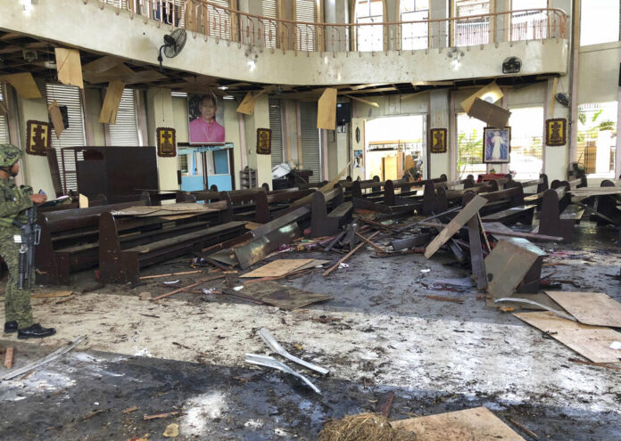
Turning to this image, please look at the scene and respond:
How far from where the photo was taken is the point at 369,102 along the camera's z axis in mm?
17047

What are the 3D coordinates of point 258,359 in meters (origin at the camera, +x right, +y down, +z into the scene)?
(-0.39, 1.05, 3.52)

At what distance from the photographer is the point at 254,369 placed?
3.43 m

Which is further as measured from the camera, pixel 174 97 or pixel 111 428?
pixel 174 97

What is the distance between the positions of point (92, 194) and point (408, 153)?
625 inches

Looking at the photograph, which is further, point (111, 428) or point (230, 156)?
point (230, 156)

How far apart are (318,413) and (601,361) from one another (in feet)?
6.93

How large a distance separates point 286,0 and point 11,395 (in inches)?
607

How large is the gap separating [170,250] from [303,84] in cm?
903

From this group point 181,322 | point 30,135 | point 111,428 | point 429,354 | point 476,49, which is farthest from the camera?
point 476,49

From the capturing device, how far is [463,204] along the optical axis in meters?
7.58

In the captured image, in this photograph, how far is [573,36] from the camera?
14.6m

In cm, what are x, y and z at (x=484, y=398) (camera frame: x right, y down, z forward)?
(109, 112, 293)

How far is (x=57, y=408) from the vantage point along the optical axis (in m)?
2.96

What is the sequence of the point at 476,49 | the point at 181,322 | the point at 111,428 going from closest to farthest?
the point at 111,428 < the point at 181,322 < the point at 476,49

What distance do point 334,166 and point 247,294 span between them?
12.9 meters

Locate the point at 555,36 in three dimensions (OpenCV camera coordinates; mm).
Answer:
(7622, -5747, 14570)

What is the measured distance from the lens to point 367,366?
3432 mm

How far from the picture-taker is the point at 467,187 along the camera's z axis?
38.2 feet

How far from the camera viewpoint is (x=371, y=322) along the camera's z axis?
14.3 ft

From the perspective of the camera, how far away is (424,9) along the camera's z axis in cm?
1616

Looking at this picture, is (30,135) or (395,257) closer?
(395,257)

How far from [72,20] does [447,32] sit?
11886mm
